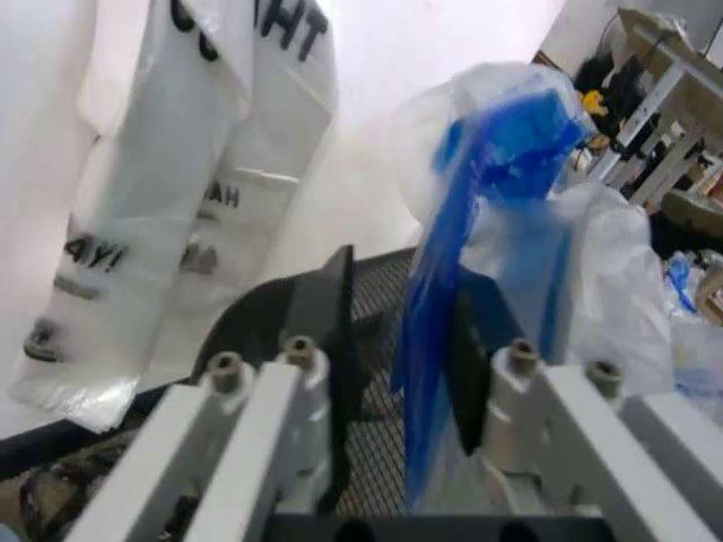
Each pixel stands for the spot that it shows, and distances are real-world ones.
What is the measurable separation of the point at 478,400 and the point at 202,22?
0.748ft

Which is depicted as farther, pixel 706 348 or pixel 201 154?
pixel 706 348

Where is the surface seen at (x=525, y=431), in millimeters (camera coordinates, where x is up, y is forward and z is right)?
(-27, 83, 38)

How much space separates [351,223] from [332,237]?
0.03 metres

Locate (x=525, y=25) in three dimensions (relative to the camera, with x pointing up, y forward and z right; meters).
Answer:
(0.260, 0.509, 0.233)

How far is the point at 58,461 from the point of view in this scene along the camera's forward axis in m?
0.42

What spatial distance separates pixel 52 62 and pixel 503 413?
0.29m

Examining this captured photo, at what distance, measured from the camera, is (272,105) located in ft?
1.05

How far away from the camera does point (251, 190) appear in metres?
0.36

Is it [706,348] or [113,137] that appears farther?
[706,348]

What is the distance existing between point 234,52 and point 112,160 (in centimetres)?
9.4

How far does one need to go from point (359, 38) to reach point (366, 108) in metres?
0.07

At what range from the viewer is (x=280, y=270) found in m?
0.48

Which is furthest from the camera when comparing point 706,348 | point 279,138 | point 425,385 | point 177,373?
point 706,348

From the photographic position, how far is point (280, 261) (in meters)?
0.47

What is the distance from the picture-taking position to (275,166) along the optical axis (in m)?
0.36

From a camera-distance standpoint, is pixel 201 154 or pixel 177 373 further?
pixel 177 373

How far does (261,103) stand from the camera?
312mm

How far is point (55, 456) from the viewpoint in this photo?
415 mm

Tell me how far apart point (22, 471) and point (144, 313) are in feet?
0.85

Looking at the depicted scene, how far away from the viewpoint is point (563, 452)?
0.07 meters

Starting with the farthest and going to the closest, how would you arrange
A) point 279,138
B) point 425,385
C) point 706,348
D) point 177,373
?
point 706,348 > point 177,373 > point 279,138 > point 425,385

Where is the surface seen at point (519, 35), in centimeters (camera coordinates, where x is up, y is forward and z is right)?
(25.2, 51.4, 22.5)
